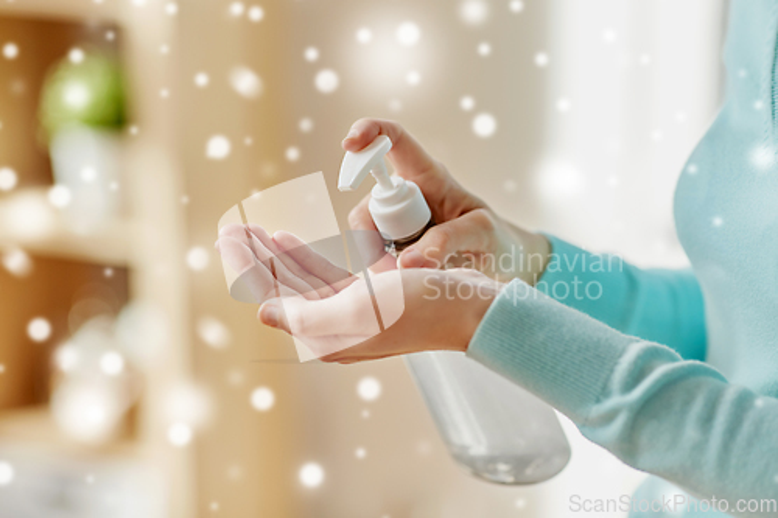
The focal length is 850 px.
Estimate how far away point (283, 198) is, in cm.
45.6
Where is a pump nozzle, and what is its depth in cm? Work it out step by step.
Location: (388, 193)
Edge pixels: (349, 151), (416, 232)
Apparent size = sqrt((416 - 349)^2 + (232 - 151)^2) = 105 px
Actual size: about 5.4 cm
Depth = focal length * actual size / apparent size = 850 * 5.4 / 105 = 43.7 cm
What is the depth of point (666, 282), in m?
0.54
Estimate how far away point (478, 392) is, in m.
0.47
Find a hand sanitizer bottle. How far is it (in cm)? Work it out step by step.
Location: (456, 378)
Edge pixels: (360, 151), (525, 481)
Apparent size = sqrt((525 - 360)^2 + (481 - 151)^2) = 369 px
Actual size: about 20.4 cm
Depth = focal length * actual size / apparent size = 850 * 20.4 / 369 = 47.0 cm
